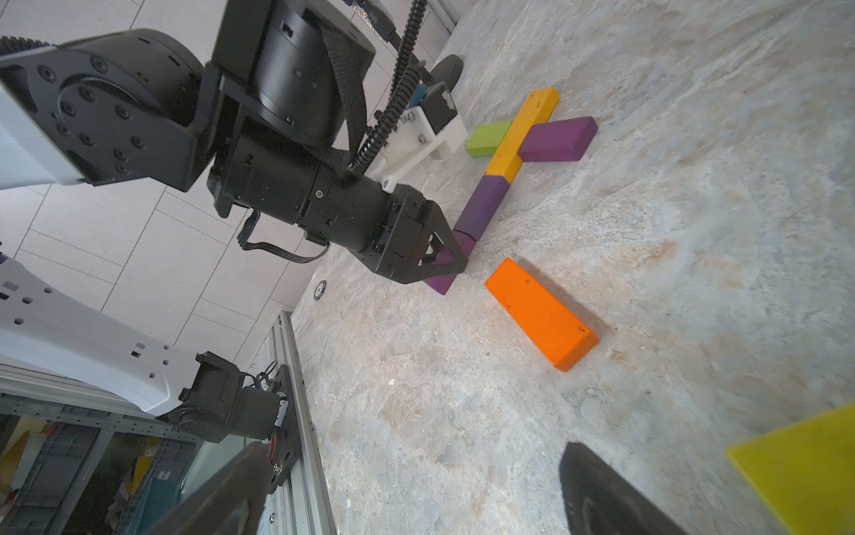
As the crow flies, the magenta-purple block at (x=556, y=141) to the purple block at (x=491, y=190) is 3 inches.
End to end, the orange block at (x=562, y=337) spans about 3 inches.
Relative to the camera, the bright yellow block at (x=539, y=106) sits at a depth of 12 inches.
